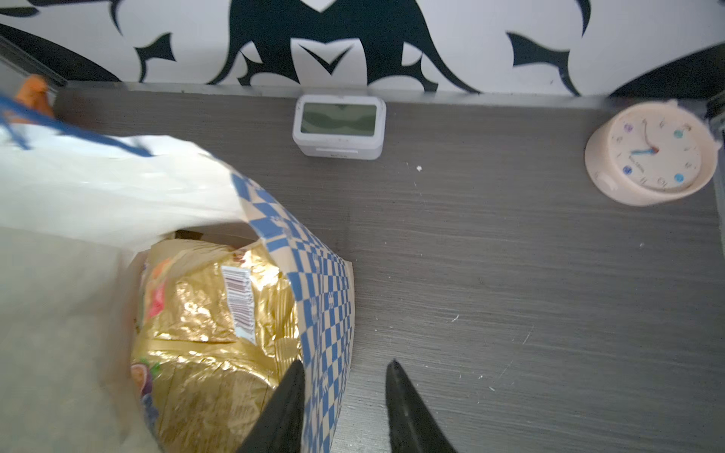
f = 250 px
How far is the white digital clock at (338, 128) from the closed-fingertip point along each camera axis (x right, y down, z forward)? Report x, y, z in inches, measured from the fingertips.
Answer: (-0.7, -7.3, 10.8)
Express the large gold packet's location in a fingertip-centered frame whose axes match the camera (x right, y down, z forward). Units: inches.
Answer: (-4.0, 1.2, 3.9)
